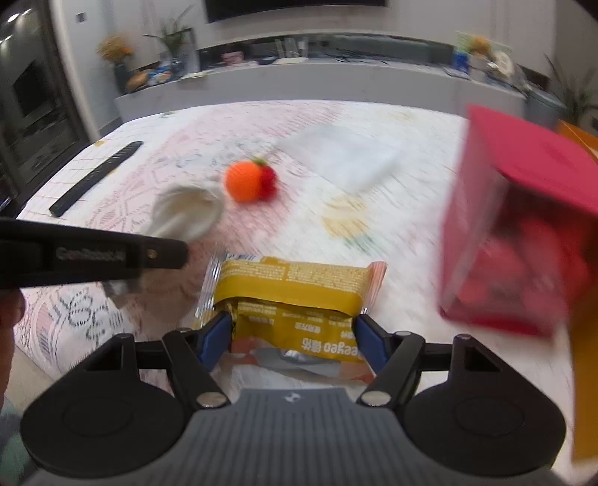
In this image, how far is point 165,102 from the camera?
1.732m

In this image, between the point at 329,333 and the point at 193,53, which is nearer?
the point at 329,333

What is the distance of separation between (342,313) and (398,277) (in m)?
0.091

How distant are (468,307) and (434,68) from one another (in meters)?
1.727

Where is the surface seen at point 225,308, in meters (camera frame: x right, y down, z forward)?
(-0.037, 0.030, 0.144)

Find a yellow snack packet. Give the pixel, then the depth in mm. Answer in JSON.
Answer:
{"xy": [291, 299], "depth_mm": 128}

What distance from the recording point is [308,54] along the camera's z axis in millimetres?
1456

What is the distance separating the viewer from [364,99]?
140.4 centimetres

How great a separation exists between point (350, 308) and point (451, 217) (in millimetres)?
132

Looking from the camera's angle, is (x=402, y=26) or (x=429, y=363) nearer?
(x=429, y=363)

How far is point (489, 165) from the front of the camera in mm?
109

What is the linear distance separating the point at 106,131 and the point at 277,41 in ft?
5.601

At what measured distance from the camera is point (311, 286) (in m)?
0.132

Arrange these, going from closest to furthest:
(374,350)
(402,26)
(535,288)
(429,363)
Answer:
(429,363) → (374,350) → (535,288) → (402,26)

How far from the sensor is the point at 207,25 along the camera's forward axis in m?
1.424

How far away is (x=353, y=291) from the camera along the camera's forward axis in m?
0.129

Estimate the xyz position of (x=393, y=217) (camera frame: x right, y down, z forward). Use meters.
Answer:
(0.089, -0.031, 0.244)

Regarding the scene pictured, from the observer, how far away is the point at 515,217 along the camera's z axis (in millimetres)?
110
